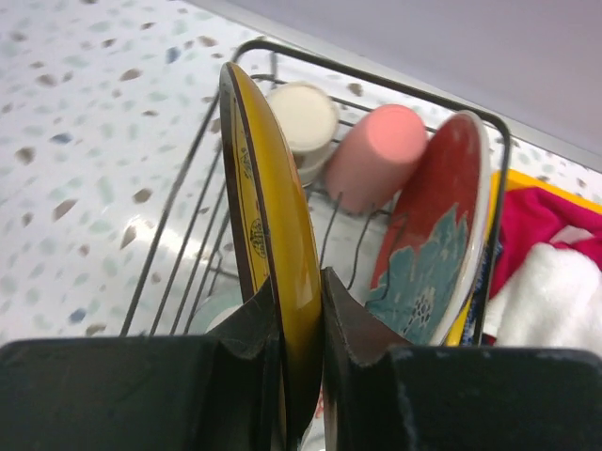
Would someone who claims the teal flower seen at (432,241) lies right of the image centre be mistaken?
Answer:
no
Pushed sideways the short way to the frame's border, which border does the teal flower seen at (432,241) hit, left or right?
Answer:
right
